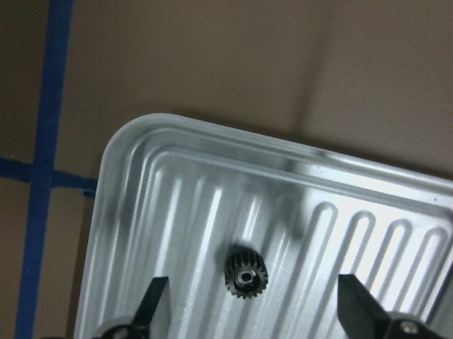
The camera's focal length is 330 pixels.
grip width for the small black bearing gear at (245, 273): 2.1 cm
the small black bearing gear at (245, 273) range from camera: 16.4 cm
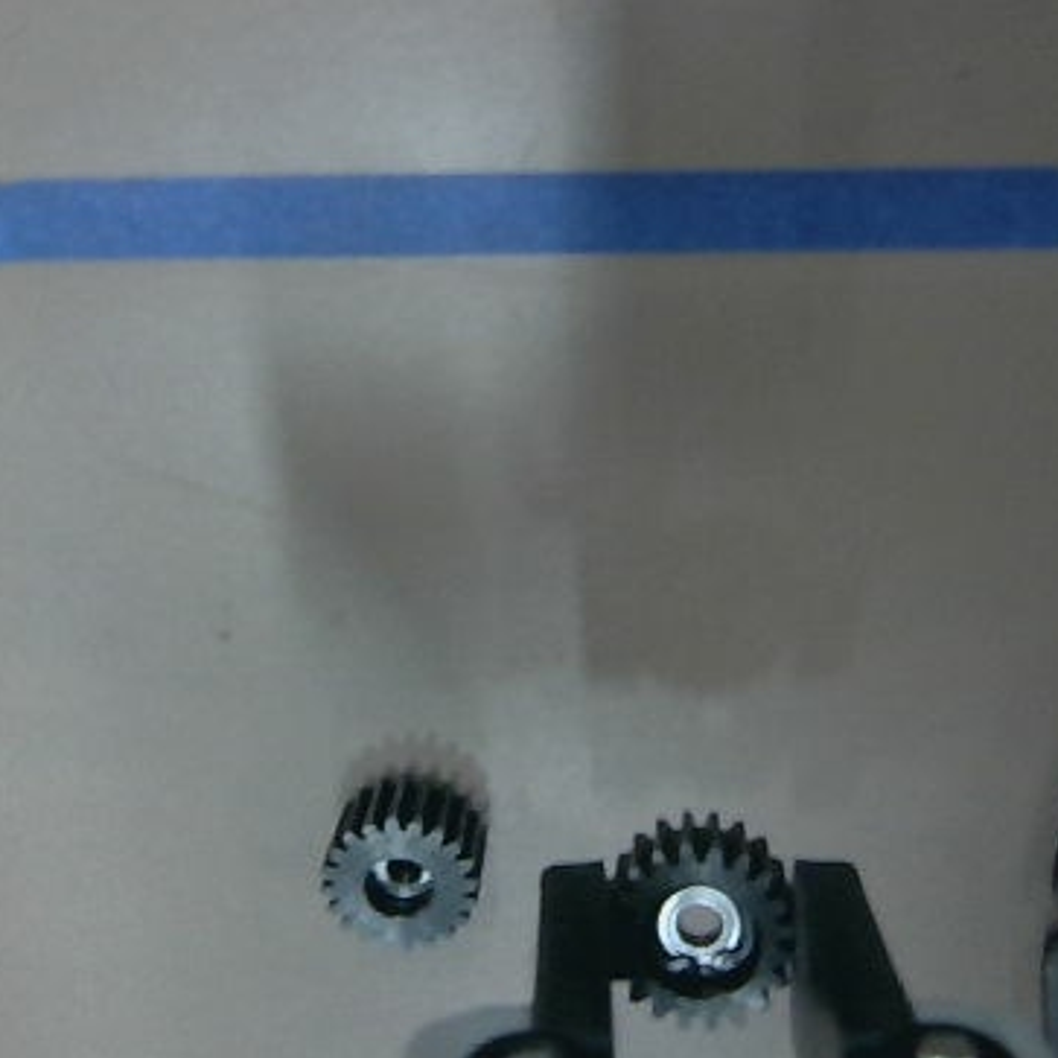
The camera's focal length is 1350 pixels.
grip width for the bearing gear at (400, 872): 2.0 cm
the bearing gear at (400, 872) range from camera: 18.8 cm
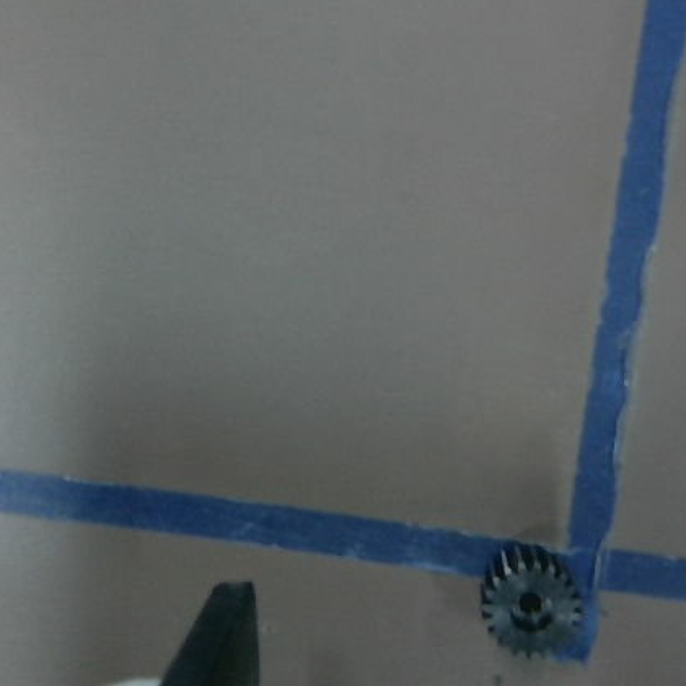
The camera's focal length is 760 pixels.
the bearing gear at (528, 597) range from camera: 16.9 cm
